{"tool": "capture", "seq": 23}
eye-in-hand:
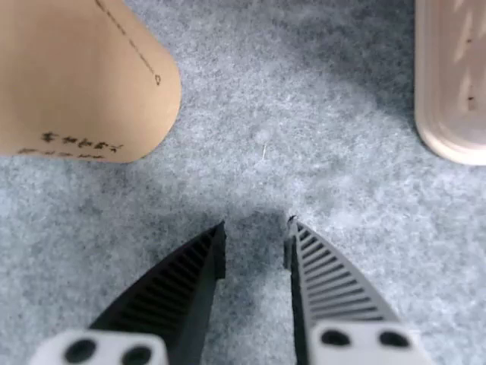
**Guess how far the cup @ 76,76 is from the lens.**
around 79 mm

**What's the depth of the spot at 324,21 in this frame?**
around 129 mm

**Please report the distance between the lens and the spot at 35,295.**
around 149 mm

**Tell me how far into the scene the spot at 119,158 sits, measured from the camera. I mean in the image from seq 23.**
around 124 mm

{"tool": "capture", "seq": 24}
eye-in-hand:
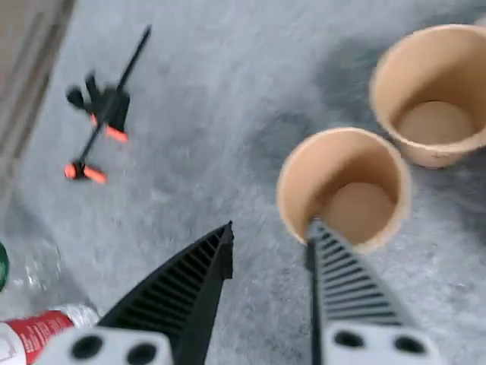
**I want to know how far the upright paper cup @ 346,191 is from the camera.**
around 277 mm

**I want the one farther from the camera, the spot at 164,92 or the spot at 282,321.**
the spot at 164,92

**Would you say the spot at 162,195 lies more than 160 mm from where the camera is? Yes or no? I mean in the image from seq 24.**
yes

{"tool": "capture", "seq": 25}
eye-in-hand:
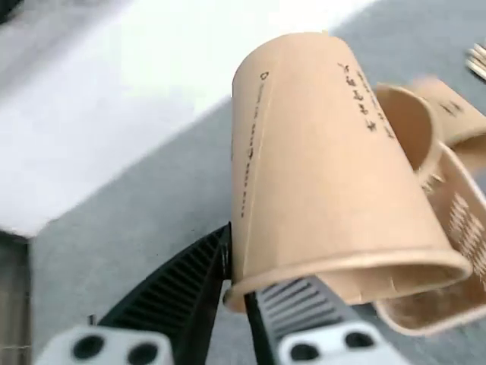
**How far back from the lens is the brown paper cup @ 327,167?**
around 106 mm

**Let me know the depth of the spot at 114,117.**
around 482 mm

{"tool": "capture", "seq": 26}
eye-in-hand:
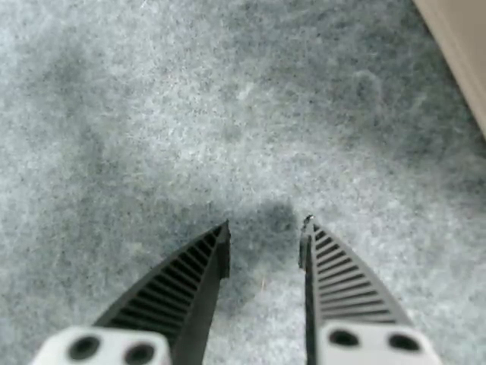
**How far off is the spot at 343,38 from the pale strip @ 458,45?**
around 40 mm

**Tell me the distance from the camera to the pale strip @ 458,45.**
around 120 mm

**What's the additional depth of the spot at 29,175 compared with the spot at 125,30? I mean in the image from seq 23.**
around 61 mm

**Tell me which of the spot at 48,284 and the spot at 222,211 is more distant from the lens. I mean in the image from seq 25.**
the spot at 48,284

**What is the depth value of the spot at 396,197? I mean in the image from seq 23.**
around 122 mm

